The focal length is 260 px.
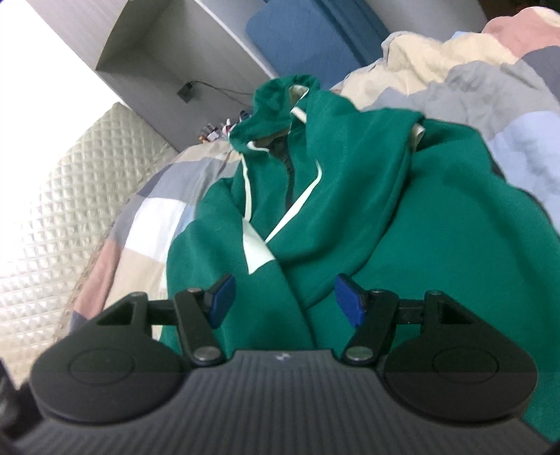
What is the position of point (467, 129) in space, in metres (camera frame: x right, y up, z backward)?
(0.164, 0.083, -0.184)

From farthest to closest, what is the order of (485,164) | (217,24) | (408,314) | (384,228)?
(217,24) > (384,228) > (485,164) > (408,314)

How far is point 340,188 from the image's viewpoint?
24.8 centimetres

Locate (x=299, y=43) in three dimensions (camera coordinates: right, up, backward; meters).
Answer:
(0.081, 0.959, -1.184)

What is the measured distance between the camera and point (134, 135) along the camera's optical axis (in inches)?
40.02

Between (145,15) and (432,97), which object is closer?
(432,97)

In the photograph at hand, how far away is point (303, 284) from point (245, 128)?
42.1cm

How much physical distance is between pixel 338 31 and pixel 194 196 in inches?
46.16

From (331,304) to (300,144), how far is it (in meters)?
0.318

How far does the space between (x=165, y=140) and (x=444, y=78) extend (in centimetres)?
123.3

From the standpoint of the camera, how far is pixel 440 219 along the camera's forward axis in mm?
188

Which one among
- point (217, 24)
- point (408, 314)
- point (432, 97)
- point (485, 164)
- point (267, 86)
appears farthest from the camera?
point (217, 24)

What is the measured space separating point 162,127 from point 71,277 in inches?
33.88

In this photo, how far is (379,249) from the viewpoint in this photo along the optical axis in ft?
0.755

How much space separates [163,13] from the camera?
1024 mm

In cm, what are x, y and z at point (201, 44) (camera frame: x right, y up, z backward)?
(-47.3, 100.8, -119.5)

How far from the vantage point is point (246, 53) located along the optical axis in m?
1.236

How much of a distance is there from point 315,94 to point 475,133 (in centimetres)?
27.6

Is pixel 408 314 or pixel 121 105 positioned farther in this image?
pixel 121 105

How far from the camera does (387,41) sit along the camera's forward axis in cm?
44.8

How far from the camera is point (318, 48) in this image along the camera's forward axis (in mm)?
1174

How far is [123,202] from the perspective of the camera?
92.9 cm

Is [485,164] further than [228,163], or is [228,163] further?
[228,163]
